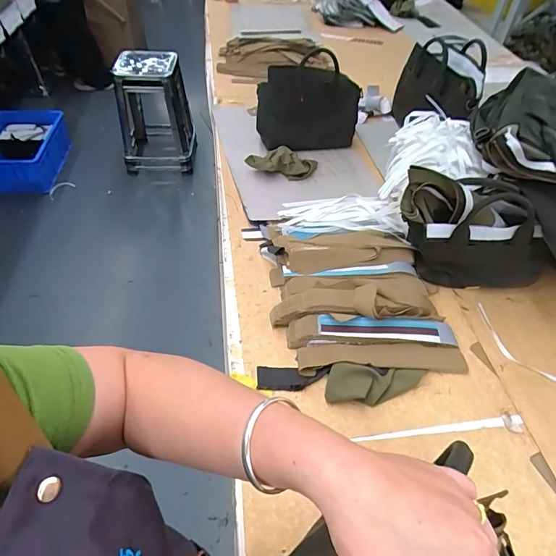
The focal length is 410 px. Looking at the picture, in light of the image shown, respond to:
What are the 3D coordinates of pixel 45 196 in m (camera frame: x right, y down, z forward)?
(-1.191, -0.417, 2.073)

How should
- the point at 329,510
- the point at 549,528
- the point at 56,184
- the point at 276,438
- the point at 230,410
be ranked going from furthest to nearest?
1. the point at 56,184
2. the point at 549,528
3. the point at 230,410
4. the point at 276,438
5. the point at 329,510

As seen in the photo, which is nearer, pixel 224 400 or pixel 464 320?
pixel 224 400

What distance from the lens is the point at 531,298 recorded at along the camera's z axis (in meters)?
0.783

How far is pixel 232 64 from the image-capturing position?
1371 mm

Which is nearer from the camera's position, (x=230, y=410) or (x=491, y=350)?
(x=230, y=410)

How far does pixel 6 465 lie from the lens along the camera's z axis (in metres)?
0.207

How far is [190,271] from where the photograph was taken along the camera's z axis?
74.43 inches

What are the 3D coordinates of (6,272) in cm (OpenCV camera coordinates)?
(-119.4, -2.4, 177.9)

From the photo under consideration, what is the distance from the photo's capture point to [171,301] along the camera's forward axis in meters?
1.836

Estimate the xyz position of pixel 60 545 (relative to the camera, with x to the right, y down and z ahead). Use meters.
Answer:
(-0.111, 0.137, 0.207)

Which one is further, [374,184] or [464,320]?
[374,184]

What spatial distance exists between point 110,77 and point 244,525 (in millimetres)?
2664

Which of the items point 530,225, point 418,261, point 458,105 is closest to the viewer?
point 530,225

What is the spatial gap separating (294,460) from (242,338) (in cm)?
47.5

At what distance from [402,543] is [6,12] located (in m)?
2.510

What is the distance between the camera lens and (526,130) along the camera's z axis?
2.185 ft

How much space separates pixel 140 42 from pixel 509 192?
2.282 metres

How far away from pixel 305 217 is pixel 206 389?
0.636 m

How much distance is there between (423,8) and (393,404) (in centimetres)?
200.8

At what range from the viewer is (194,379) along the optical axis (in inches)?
11.84

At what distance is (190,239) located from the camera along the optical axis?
1.954m

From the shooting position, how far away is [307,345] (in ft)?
2.244
